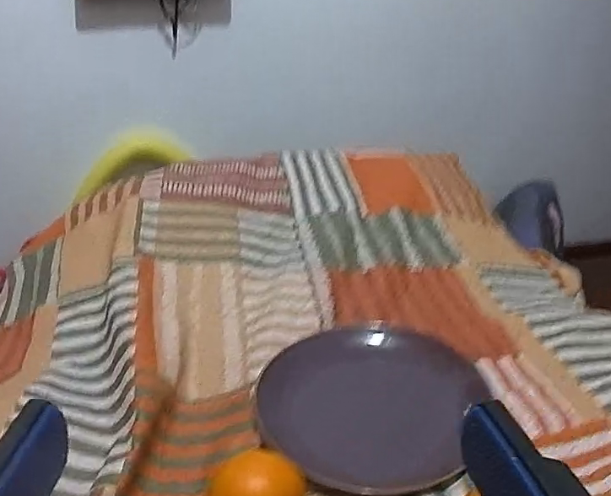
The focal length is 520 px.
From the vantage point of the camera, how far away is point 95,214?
0.633 meters

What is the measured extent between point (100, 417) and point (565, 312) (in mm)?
499

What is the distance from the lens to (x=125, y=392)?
1.279 feet

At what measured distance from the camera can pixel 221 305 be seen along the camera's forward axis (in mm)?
538

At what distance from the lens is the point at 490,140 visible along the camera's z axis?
1686mm

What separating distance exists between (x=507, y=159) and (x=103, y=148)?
133.6 centimetres

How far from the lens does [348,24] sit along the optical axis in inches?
54.80

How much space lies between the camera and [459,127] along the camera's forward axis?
1629 millimetres

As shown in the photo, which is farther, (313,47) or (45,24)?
(313,47)

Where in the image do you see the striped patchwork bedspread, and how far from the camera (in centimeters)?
(198, 258), 58.0 centimeters

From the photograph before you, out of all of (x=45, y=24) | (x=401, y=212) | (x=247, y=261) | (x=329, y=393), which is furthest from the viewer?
(x=45, y=24)

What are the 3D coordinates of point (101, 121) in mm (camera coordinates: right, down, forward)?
(-550, -348, 1310)

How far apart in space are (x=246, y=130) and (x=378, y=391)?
3.732 feet

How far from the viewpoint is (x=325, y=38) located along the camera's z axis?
1393 mm

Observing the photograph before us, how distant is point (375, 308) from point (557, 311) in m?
0.217

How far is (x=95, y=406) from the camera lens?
1.324 feet

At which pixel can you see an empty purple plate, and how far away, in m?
(371, 423), 0.392 m

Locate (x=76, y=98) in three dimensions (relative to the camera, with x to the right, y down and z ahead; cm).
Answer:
(-61.0, -40.9, 126.3)

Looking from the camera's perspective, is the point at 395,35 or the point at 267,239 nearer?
the point at 267,239
